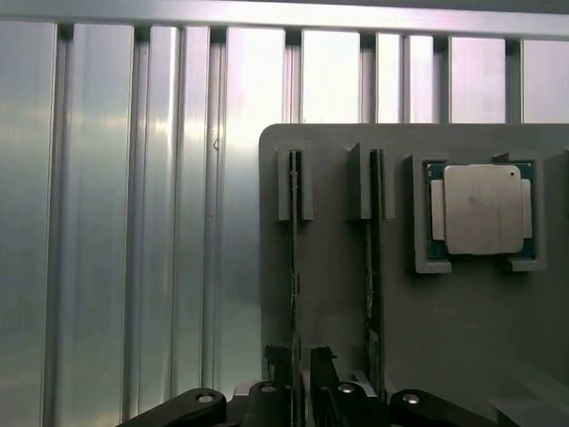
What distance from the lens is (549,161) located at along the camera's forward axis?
19.2 cm

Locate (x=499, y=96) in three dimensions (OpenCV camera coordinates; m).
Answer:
(0.116, -0.063, 0.200)

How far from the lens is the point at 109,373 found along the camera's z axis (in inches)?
7.29

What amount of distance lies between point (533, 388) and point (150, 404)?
0.20 m

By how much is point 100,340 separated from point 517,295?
0.21 m

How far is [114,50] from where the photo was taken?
194 millimetres

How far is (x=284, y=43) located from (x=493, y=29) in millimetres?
114

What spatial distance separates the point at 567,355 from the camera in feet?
0.61

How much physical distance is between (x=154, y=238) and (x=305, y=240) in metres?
0.08

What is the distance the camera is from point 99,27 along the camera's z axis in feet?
0.64

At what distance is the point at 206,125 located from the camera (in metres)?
0.19

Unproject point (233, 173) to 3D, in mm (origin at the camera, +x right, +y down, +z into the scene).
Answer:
(-26, -20, 191)

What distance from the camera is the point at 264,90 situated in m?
0.20

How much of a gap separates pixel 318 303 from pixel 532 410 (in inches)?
4.58

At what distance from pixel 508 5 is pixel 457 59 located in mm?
44

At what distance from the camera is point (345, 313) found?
0.18 metres

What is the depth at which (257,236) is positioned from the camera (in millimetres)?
188

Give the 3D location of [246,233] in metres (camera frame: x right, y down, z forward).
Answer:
(-0.019, 0.010, 0.189)
